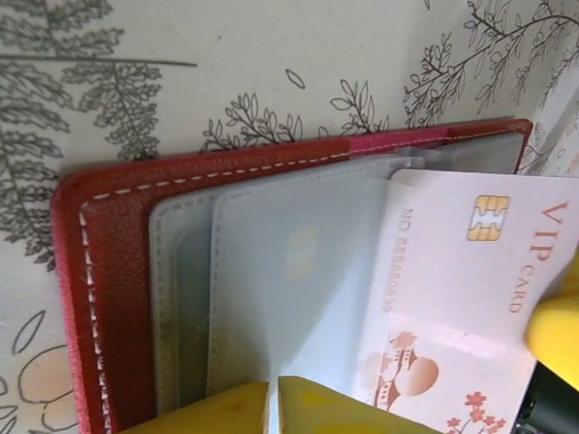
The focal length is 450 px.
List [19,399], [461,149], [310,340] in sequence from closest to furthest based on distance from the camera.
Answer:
1. [19,399]
2. [310,340]
3. [461,149]

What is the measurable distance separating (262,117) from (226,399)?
1.99 inches

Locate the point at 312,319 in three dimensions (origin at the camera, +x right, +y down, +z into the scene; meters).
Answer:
(0.005, 0.023, 0.101)

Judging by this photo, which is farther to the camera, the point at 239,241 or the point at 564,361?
the point at 564,361

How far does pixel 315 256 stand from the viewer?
0.10m

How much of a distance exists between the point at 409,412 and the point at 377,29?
0.10 meters

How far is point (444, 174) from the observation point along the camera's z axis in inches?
4.16

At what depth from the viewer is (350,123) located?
9.5cm

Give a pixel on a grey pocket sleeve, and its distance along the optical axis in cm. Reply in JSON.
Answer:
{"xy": [278, 294], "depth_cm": 8.9}

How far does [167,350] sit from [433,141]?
86mm

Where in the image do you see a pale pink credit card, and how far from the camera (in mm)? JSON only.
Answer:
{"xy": [466, 294], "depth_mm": 117}

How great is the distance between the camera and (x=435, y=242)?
0.11m

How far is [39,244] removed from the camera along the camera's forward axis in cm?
5.6

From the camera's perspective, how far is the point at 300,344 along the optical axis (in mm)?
101

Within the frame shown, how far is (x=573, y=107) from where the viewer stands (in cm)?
20.9

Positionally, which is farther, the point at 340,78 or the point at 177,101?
the point at 340,78

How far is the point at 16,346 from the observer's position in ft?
0.19

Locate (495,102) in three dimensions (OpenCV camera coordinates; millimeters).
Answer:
(65, -36, 145)

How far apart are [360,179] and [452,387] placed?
7.1cm
